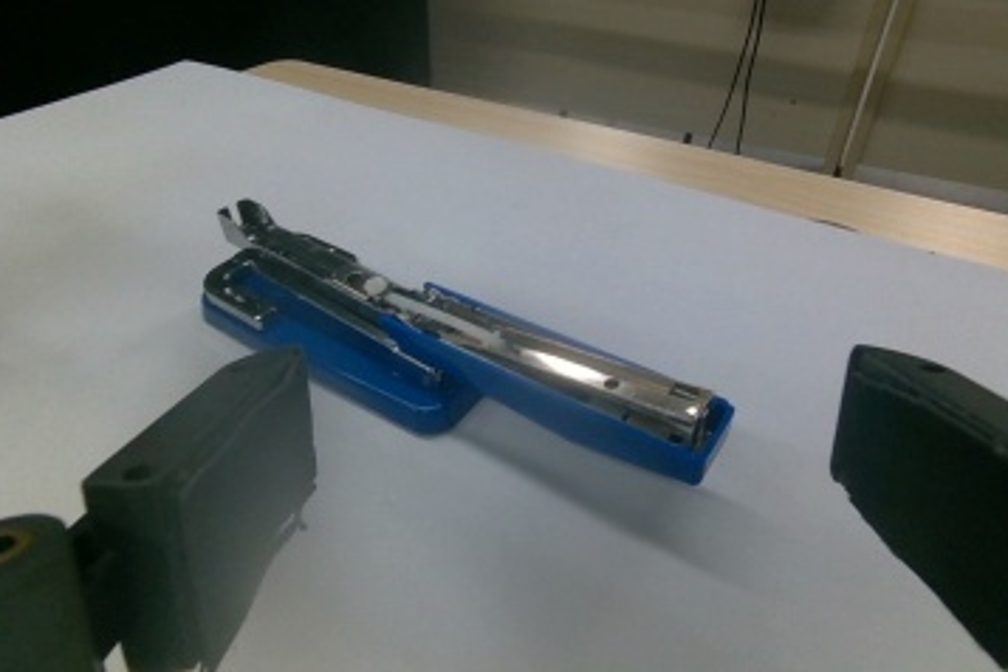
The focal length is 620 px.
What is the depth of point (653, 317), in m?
0.25
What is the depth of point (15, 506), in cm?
18.9
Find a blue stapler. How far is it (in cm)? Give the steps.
Position in the image: (413, 348)
Edges: (426, 433), (480, 302)
Size in pixels = √((480 − 426)² + (433 − 302)²) = 142 px
True size ≈ 4.7 cm
Distance = focal length × true size / size in pixels = 620 × 4.7 / 142 = 20.5 cm
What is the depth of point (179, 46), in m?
0.87
